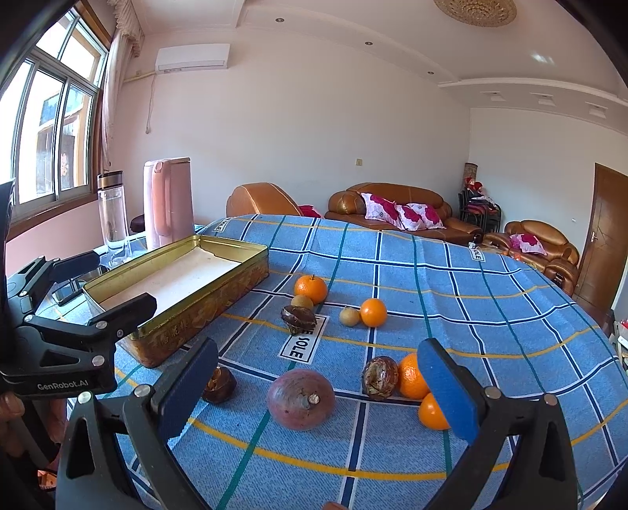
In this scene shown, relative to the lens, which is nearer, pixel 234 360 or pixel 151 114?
pixel 234 360

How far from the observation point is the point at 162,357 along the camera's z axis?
0.685 ft

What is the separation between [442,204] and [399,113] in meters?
1.490

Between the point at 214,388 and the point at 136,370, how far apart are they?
10.6 centimetres

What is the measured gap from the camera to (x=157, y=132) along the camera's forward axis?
1.774 meters

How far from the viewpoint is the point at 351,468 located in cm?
13.0

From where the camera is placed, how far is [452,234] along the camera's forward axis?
264.7cm

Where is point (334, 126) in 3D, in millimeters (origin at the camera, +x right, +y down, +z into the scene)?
(212, -1718, 2507)

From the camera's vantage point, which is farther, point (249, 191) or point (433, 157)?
point (433, 157)

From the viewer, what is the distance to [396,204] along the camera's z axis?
2.666 meters

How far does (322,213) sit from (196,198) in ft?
4.890

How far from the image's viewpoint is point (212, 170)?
2.208 metres

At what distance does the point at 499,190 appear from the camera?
3.079m

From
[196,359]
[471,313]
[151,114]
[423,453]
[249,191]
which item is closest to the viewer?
[196,359]

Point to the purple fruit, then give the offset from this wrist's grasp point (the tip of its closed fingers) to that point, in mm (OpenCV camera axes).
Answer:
[300,398], offset (-12, 52, 19)

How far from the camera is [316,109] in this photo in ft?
7.690

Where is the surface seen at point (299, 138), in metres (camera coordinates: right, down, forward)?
(-0.193, -1.481, 2.429)

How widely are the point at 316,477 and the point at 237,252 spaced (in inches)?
15.83

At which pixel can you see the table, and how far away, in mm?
(490, 298), 355 mm
